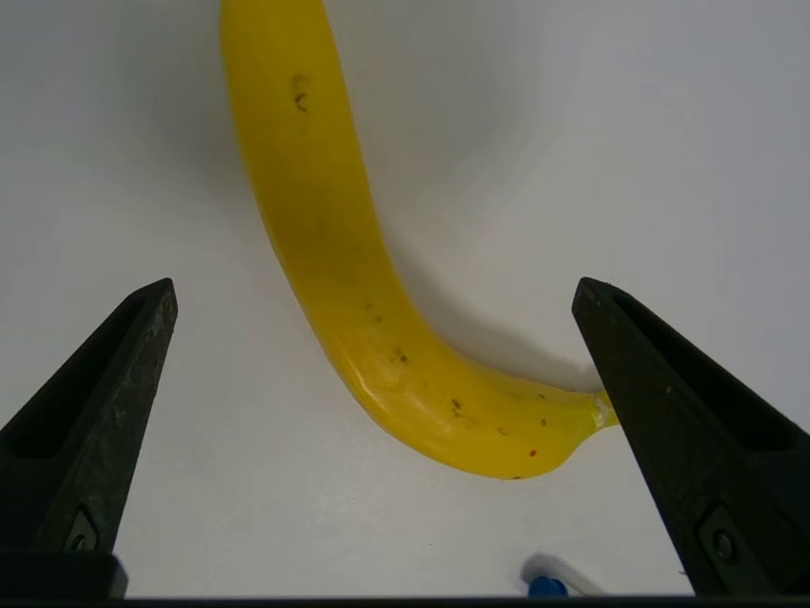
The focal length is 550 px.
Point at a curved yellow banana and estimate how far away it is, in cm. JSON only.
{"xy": [493, 423], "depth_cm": 16.5}
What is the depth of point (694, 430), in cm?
8.2
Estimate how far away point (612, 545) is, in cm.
21.3
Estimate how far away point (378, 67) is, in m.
0.177
